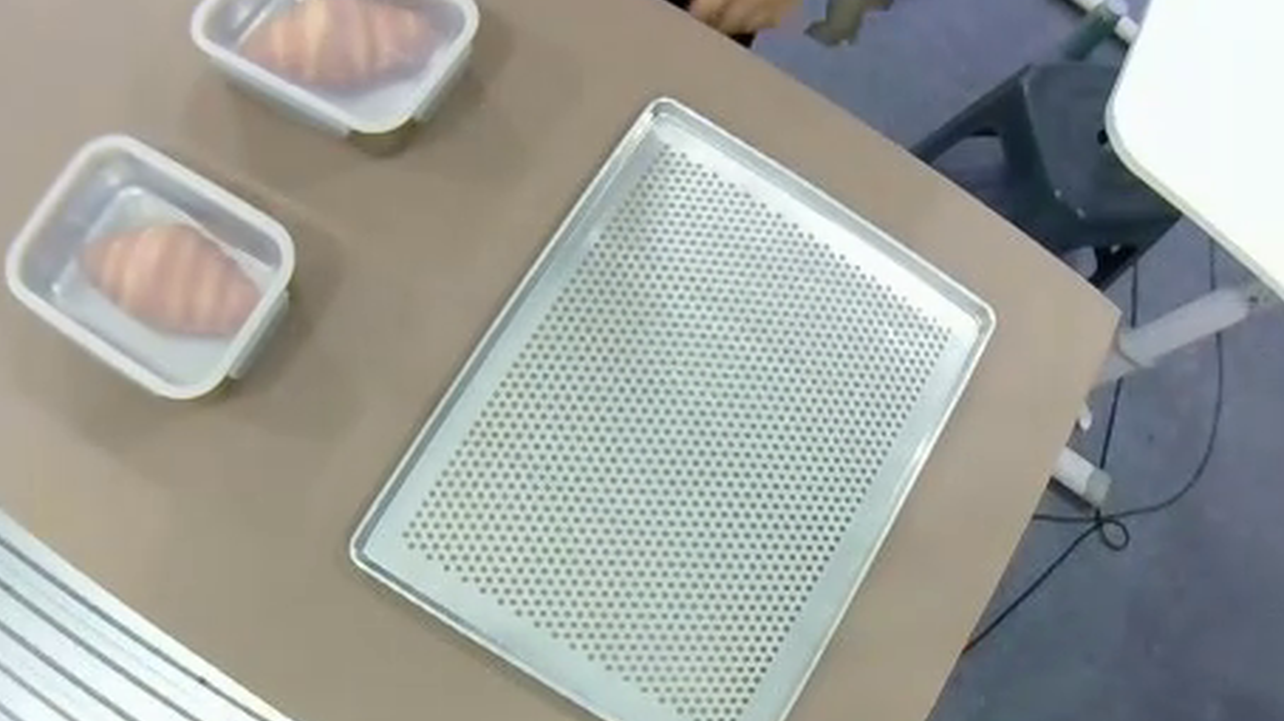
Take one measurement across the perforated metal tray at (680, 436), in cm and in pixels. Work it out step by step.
Physical size ≈ 31.0 cm
Edge pixels: (496, 321), (875, 558)
Size in pixels = √((875 − 496)² + (558 − 321)²) = 447 px
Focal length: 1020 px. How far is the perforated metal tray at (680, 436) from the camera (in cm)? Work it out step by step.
Depth = focal length × physical size ÷ size in pixels = 1020 × 31.0 ÷ 447 = 70.7 cm
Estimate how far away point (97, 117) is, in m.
0.672
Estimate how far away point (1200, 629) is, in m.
1.717
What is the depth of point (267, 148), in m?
0.686
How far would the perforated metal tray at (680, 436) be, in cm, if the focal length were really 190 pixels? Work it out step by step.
Depth = focal length × physical size ÷ size in pixels = 190 × 31.0 ÷ 447 = 13.2 cm
